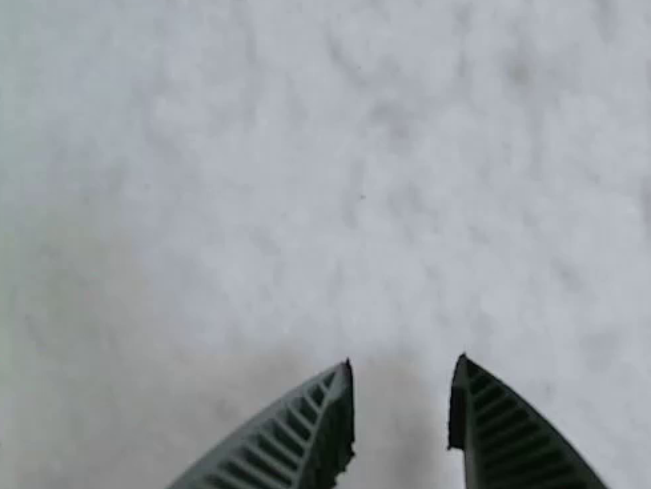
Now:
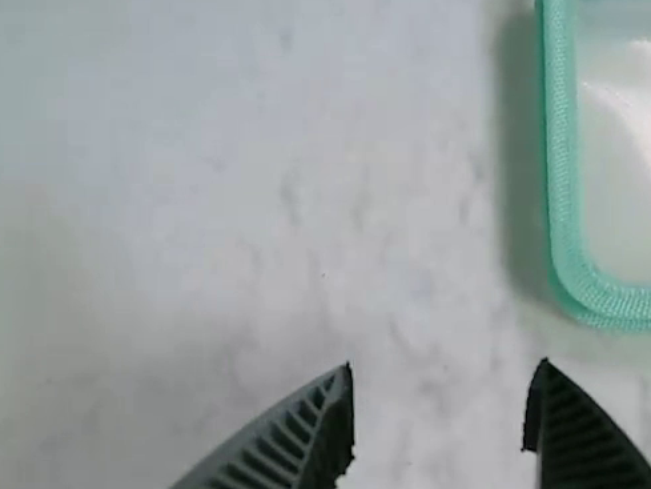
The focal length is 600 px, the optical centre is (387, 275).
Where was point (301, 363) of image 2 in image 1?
[234, 115]
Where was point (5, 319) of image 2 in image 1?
out of view
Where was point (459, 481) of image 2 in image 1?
[435, 228]
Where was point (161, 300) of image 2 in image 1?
[66, 66]
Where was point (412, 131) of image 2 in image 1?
out of view
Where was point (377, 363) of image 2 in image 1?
[325, 103]
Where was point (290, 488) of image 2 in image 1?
on the gripper
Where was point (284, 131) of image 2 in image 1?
out of view
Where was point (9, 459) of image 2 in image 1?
out of view
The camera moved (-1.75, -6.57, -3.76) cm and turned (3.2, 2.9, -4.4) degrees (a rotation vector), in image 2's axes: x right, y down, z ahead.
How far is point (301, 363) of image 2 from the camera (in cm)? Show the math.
In image 1: (234, 115)
Lens distortion: small
Without the rotation = (234, 115) rotated by (-3.2, -2.9, 4.4) degrees = (215, 136)
Disparity in y = 136 - 363 = -227 px
Pixels from centre = 136 - 275 = -139 px
Depth = (focal length * move down - pixels from centre * move ahead) / disparity = (600 * (-6.57) - (-139) * (-3.76)) / (-227) = (-3942 - 522.64) / (-227) = -4464.64 / (-227) = 19.7 cm
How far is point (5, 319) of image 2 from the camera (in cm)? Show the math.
In image 1: out of view, so can't triangulate
Depth: about 21.4 cm
